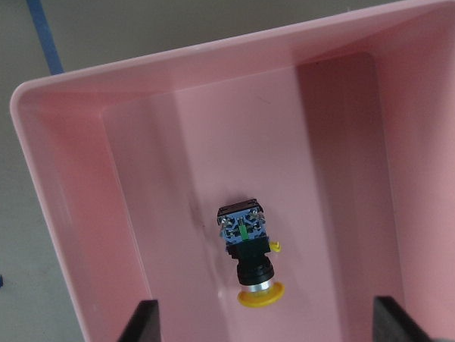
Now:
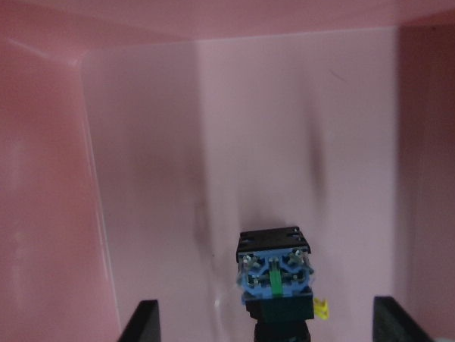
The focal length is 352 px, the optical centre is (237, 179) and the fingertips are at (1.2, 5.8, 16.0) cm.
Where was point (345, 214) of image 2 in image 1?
[284, 186]
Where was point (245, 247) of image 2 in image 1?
[221, 213]
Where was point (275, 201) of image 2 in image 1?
[239, 184]
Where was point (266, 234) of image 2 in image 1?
[235, 205]
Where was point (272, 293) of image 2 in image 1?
[242, 239]
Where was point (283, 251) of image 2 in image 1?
[244, 211]
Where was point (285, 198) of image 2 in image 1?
[245, 181]
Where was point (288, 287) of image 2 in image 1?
[251, 233]
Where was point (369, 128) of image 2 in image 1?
[289, 129]
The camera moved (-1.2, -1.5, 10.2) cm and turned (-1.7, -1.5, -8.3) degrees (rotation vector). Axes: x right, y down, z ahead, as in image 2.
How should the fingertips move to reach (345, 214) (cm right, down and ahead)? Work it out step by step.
Same point in image 1: (284, 186)
Lens distortion: small
With the camera's turn undone = (284, 186) rotated by (1.7, 1.5, 8.3) degrees = (293, 183)
Parallax in x = 293 - 345 = -52 px
Pixels from centre = 293 - 237 = 56 px
Depth = (focal length * move right - pixels from centre * move ahead) / parallax = (352 * (-1.2) - 56 * 10.2) / (-52) = (-422.4 - 571.2) / (-52) = -993.6 / (-52) = 19.1 cm
Right of the camera = (x - centre x) * depth / focal length = (345 - 237) * 19.1 / 352 = 5.9 cm
Down from the camera = (y - centre y) * depth / focal length = (214 - 179) * 19.1 / 352 = 1.9 cm
From the fingertips = (right, down, depth) - fingertips = (5.9, 1.9, 19.1) - (1.2, 5.8, 16.0) = (4.7, -3.9, 3.1) cm
Between the fingers? no
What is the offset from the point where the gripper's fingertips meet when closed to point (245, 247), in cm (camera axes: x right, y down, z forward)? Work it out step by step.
Same point in image 1: (221, 213)
Lens distortion: small
With the camera's turn undone = (221, 213) rotated by (1.7, 1.5, 8.3) degrees = (226, 201)
Parallax in y = 201 - 247 = -46 px
Pixels from centre = 201 - 179 = 22 px
Depth = (focal length * move down - pixels from centre * move ahead) / parallax = (352 * (-1.5) - 22 * 10.2) / (-46) = (-528 - 224.4) / (-46) = -752.4 / (-46) = 16.4 cm
Right of the camera = (x - centre x) * depth / focal length = (245 - 237) * 16.4 / 352 = 0.4 cm
Down from the camera = (y - centre y) * depth / focal length = (247 - 179) * 16.4 / 352 = 3.2 cm
From the fingertips = (right, down, depth) - fingertips = (0.4, 3.2, 16.4) - (1.2, 5.8, 16.0) = (-0.8, -2.6, 0.4) cm
Between the fingers? no
